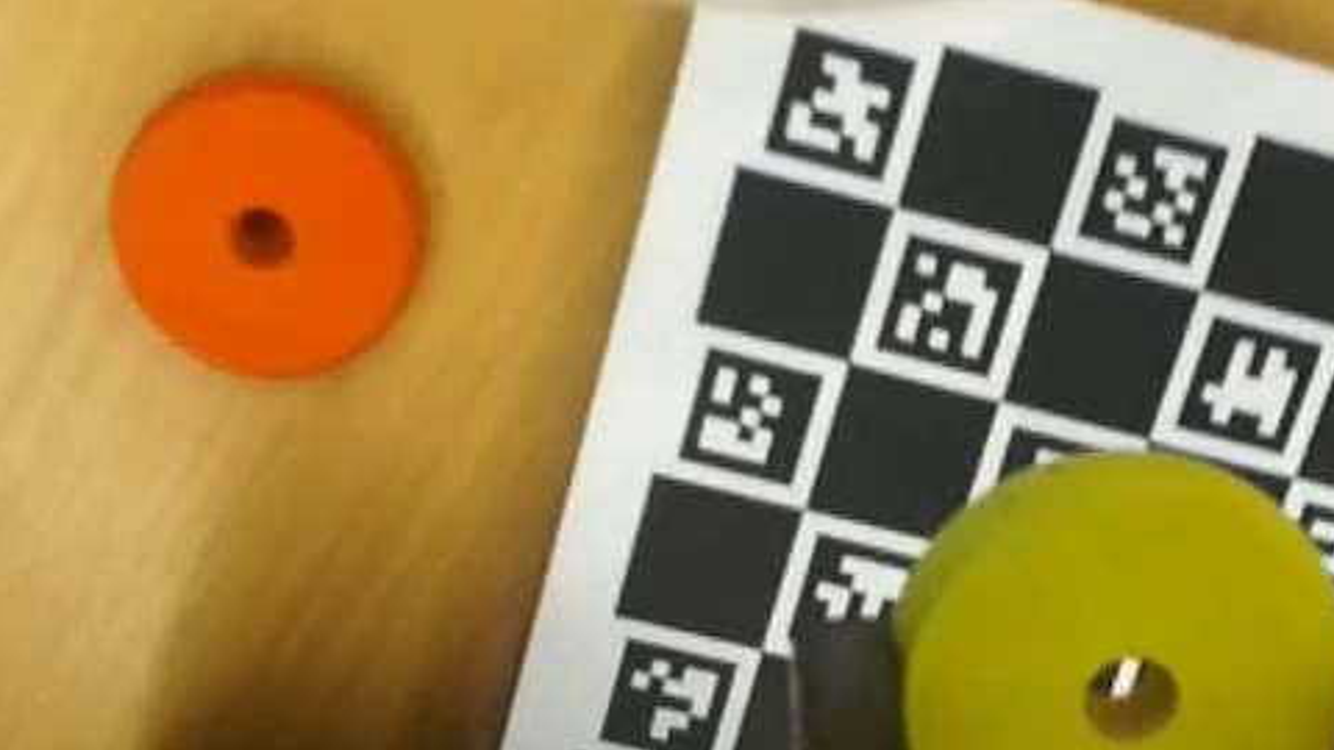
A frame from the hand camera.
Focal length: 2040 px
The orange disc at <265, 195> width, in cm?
3.6
